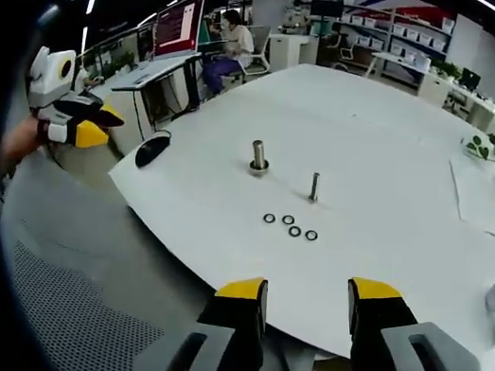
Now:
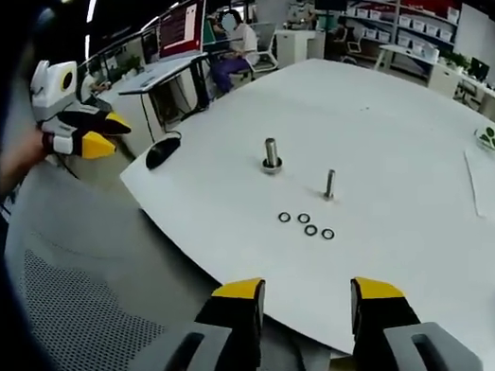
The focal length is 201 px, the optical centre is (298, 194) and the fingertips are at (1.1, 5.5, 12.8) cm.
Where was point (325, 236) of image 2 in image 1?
[309, 237]
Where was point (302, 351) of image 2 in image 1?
[286, 353]
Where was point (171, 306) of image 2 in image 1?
[160, 306]
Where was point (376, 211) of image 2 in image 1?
[360, 214]
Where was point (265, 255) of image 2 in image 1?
[250, 255]
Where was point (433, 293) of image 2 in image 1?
[421, 295]
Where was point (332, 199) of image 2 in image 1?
[317, 201]
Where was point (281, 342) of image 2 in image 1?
[267, 343]
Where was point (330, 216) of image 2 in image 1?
[315, 218]
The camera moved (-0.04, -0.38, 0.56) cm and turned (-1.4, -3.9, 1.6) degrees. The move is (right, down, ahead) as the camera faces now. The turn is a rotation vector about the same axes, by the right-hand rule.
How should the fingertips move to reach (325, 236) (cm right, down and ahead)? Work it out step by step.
Same point in image 1: (309, 237)
Lens distortion: small
Without the rotation = (309, 237) rotated by (1.4, 3.9, -1.6) degrees = (324, 232)
Disparity in y = 232 − 236 = -4 px, too small to triangulate
Depth by eye ≈ 28.6 cm
Right of the camera = (x − centre x) × depth ÷ focal length = (325 − 298) × 28.6 ÷ 201 = 3.8 cm
Down from the camera = (y − centre y) × depth ÷ focal length = (236 − 194) × 28.6 ÷ 201 = 6.0 cm
From the fingertips = (right, down, depth) − fingertips = (3.8, 6.0, 28.6) − (1.1, 5.5, 12.8) = (2.7, 0.5, 15.8) cm
Between the fingers? no
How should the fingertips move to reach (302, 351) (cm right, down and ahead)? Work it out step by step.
Same point in image 1: (286, 353)
Lens distortion: too large to triangulate
Depth by eye ≈ 18.3 cm
Right of the camera ≈ 0.5 cm
Down from the camera ≈ 18.5 cm
From the fingertips = (right, down, depth) − fingertips = (0.5, 18.5, 18.3) − (1.1, 5.5, 12.8) = (-0.6, 13.0, 5.5) cm
Between the fingers? no
